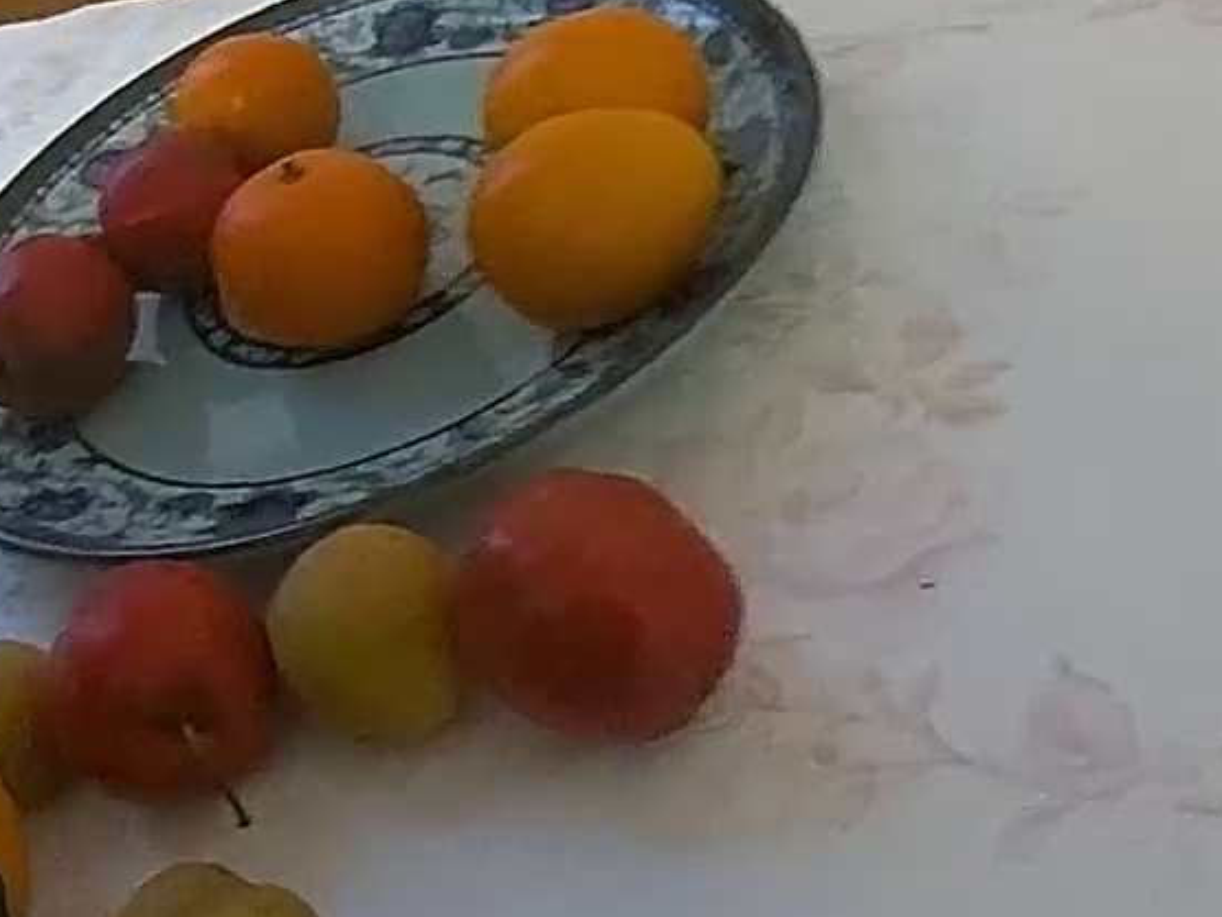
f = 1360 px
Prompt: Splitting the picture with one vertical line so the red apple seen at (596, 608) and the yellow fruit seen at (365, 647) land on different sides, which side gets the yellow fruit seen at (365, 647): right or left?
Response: Left

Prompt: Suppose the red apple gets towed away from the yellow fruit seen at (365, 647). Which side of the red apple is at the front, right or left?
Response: Right

